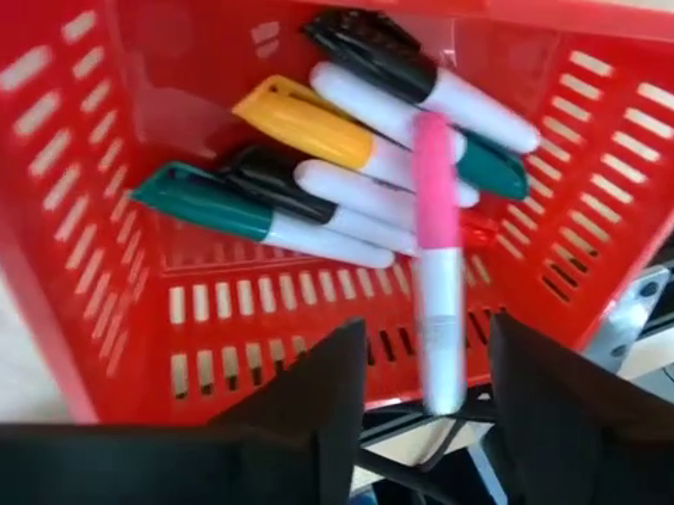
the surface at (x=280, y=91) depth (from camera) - 119 mm
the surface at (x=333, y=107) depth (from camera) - 128 mm
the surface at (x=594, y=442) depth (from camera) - 58 mm
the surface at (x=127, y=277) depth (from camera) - 128 mm
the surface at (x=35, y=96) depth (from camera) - 83 mm
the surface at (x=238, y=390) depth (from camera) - 137 mm
